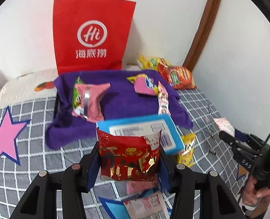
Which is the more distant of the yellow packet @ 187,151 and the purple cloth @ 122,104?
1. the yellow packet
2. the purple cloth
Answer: 2
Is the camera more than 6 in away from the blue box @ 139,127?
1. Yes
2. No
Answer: 1
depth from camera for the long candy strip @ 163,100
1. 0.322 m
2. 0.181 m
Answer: 1
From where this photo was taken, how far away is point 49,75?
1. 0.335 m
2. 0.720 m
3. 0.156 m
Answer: 1
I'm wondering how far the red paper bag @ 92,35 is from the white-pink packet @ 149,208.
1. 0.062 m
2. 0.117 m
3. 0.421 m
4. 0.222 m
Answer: 3
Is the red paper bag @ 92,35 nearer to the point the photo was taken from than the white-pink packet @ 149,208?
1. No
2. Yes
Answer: 1
